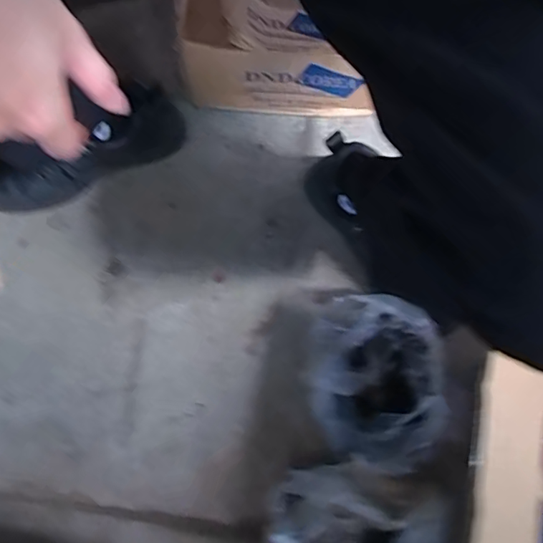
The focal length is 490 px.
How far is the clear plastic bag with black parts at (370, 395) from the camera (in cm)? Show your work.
Edge pixels: (378, 294), (378, 470)
True size ≈ 21.1 cm
Apparent size = 470 - 294 = 176 px
Depth = focal length * true size / apparent size = 490 * 21.1 / 176 = 58.7 cm
